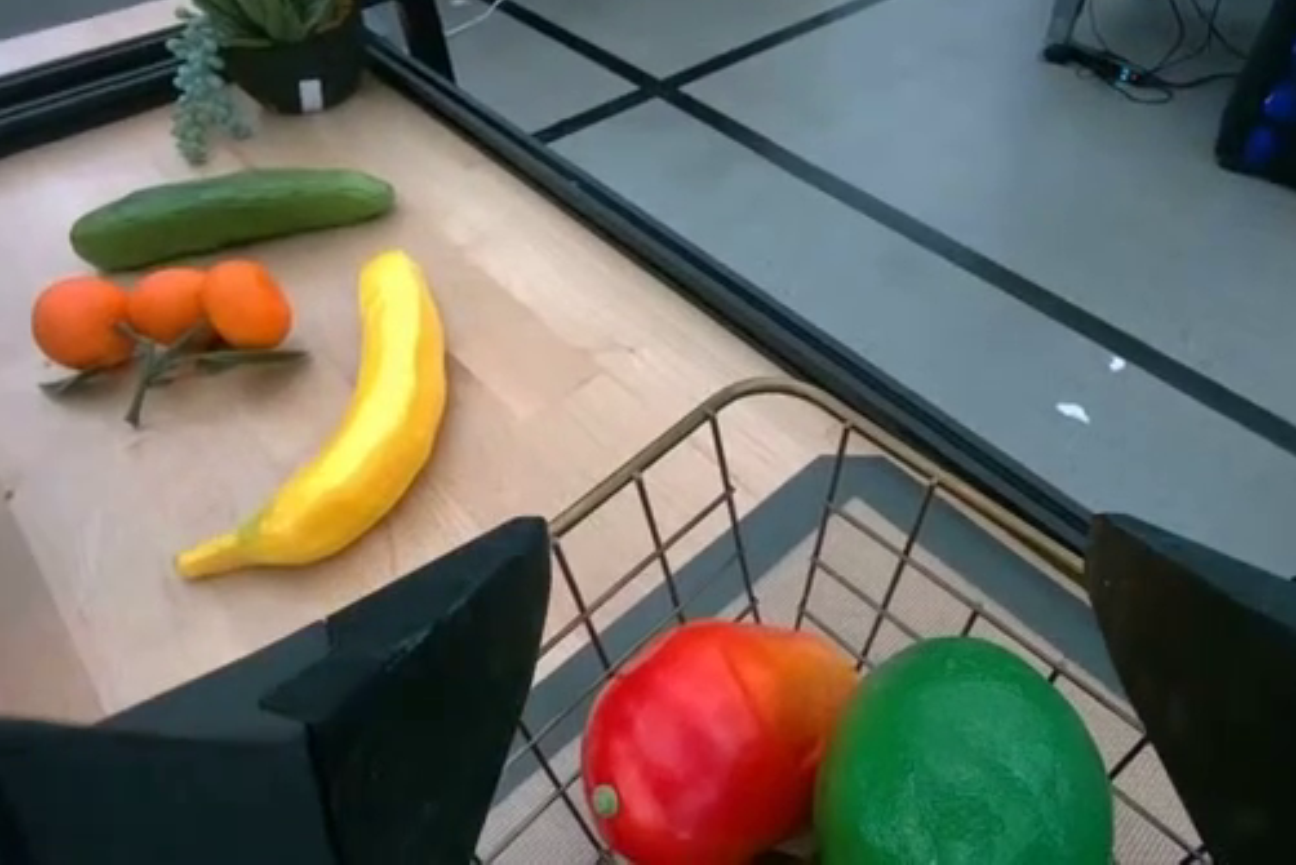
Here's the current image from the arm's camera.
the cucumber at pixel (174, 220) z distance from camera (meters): 0.447
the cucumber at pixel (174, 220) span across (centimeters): 3.6
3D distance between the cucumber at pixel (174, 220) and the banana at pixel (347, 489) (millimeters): 233
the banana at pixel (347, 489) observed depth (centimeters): 32.9
